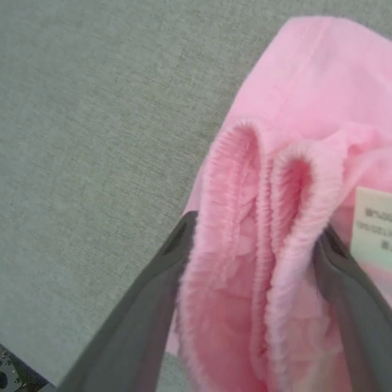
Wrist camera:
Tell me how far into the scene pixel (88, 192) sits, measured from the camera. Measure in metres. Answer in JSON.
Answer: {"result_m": 0.152}
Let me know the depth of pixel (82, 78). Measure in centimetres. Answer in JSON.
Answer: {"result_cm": 15.7}
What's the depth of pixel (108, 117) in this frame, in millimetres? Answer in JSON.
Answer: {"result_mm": 149}
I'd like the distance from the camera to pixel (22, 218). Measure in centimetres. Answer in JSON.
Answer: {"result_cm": 16.9}
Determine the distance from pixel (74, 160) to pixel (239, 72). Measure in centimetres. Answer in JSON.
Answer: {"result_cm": 9.8}
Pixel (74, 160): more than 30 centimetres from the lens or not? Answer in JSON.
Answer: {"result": false}
